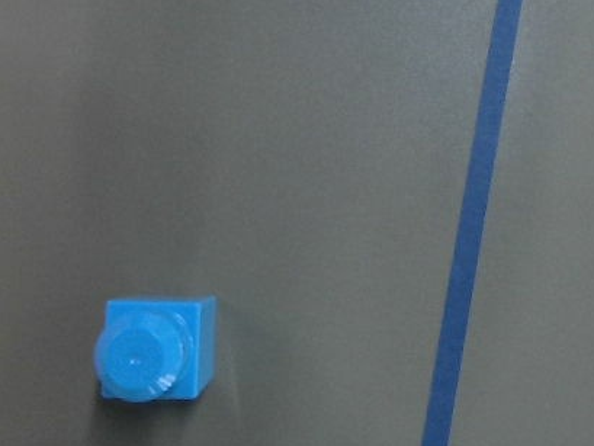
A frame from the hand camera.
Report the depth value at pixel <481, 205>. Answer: It's about 263 millimetres away.
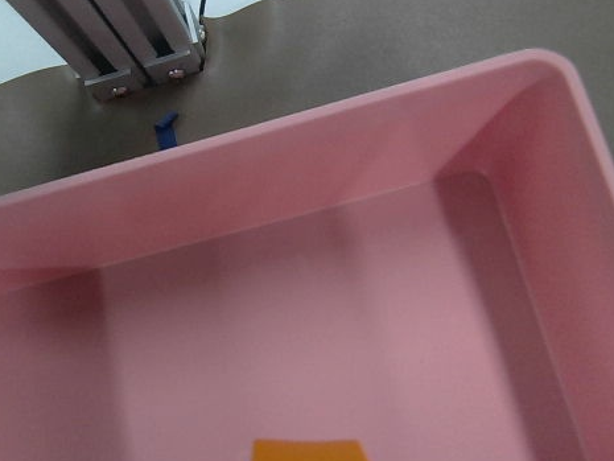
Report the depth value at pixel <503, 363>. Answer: It's about 291 millimetres away.
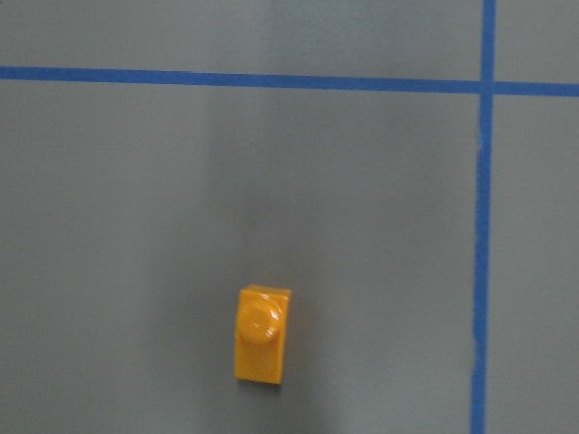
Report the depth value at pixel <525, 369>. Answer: It's about 337 millimetres away.
